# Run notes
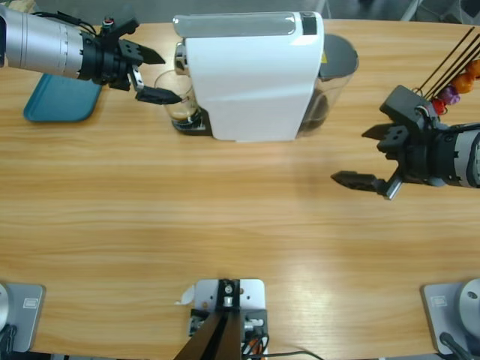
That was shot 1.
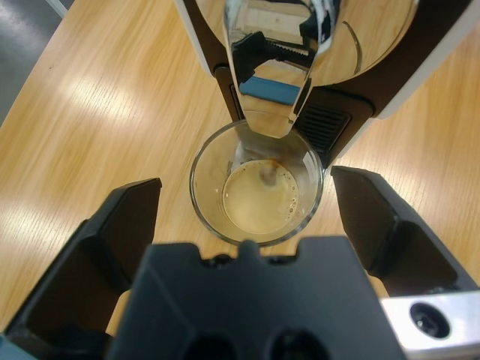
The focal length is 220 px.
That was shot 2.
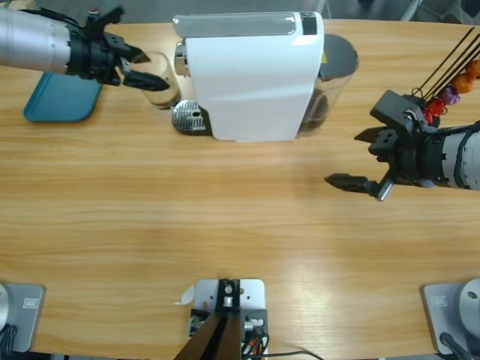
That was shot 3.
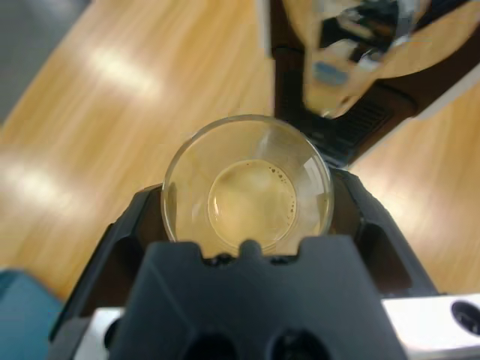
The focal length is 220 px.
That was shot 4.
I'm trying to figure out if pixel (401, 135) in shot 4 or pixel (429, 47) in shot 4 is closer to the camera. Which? Pixel (429, 47) in shot 4 is closer.
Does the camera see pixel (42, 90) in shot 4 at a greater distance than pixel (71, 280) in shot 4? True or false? True
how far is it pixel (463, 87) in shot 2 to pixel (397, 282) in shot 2 That's roughly 26.6 centimeters.
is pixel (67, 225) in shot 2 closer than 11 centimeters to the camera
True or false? False
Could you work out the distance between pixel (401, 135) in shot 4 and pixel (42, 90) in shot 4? About 44.3 centimeters.
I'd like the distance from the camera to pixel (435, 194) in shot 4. 22.1 centimeters, roughly.
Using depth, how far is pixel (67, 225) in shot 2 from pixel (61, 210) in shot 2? It's about 2.0 centimeters.
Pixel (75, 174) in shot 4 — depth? Depth: 26.1 centimeters.
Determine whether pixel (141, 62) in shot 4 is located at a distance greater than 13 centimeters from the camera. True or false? True
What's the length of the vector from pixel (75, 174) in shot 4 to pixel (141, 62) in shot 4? I'd say 16.0 centimeters.
